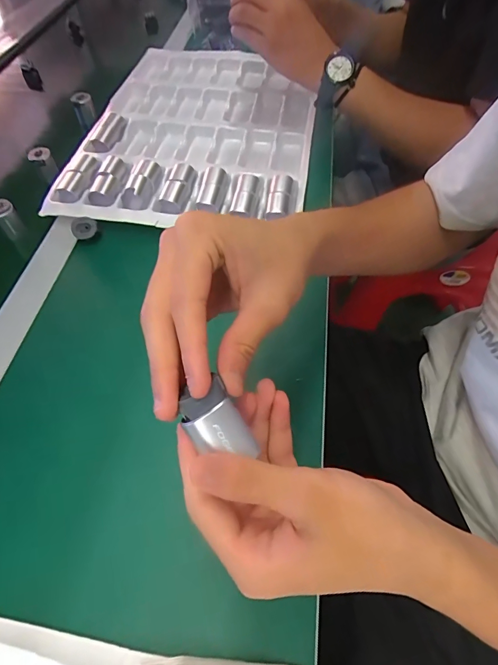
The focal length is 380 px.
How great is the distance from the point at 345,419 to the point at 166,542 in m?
0.277

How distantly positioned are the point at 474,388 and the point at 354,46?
0.557 m

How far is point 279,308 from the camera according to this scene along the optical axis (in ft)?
0.714

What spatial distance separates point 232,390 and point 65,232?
384mm

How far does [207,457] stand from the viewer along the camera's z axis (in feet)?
0.635

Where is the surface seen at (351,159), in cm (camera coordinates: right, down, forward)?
(19.0, -32.1, 71.4)

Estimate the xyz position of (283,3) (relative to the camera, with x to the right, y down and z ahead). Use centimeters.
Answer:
(4.4, -41.2, 48.1)

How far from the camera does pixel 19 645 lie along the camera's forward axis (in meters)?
0.233

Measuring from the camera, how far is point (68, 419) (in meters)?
0.370

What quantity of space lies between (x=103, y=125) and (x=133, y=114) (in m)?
0.065

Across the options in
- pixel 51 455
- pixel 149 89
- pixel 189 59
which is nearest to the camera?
pixel 51 455

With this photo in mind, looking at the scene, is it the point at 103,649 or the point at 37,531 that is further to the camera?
the point at 37,531

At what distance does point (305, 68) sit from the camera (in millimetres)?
513

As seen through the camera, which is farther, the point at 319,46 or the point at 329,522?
the point at 319,46

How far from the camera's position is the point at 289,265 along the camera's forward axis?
0.221 metres

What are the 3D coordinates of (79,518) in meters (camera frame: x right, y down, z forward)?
(-0.145, 0.158, 0.324)

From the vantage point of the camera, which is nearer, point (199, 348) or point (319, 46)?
point (199, 348)

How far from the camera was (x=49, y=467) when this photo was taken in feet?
1.106

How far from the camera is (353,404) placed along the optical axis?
1.683 feet

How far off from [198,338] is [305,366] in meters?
0.213

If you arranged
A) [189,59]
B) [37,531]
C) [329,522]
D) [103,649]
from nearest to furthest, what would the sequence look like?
[329,522] < [103,649] < [37,531] < [189,59]

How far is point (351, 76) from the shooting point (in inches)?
19.29

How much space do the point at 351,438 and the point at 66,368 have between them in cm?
35.5
